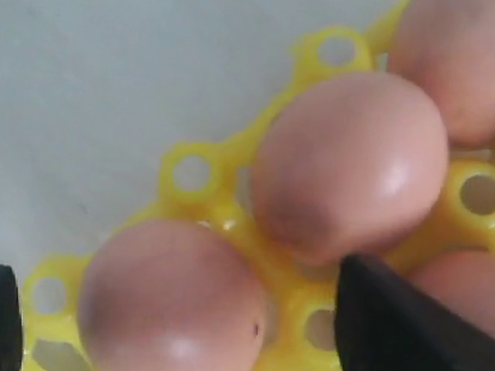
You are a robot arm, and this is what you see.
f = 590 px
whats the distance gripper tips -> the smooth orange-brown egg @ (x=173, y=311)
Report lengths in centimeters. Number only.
0.3

